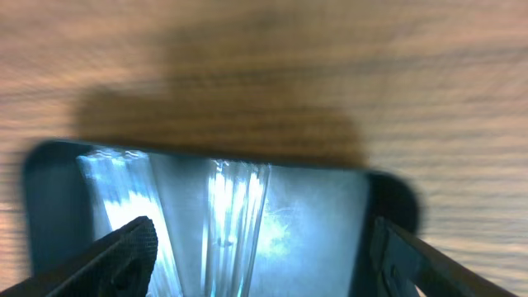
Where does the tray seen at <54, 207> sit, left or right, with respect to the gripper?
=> Left.
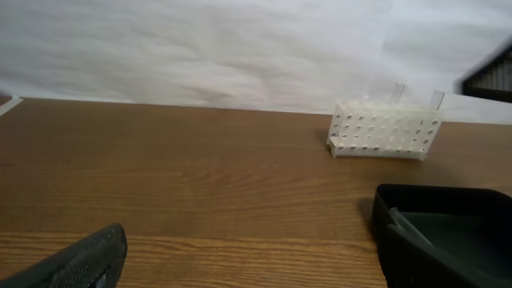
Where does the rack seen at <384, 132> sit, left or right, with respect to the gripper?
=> Right.
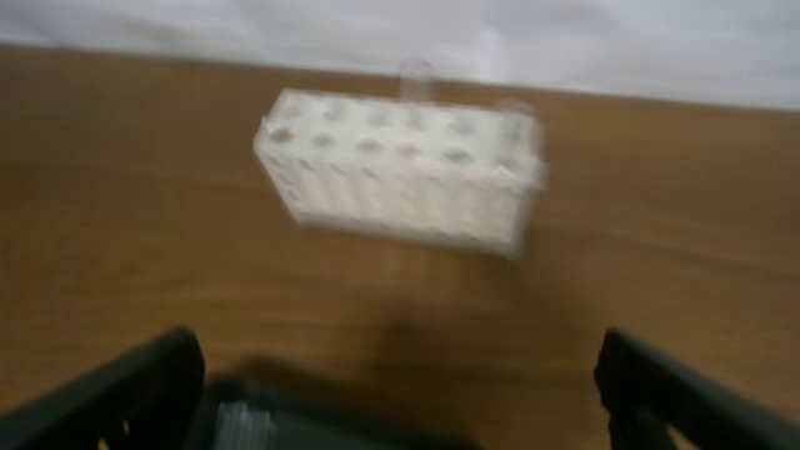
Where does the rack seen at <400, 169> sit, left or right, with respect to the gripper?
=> Left.
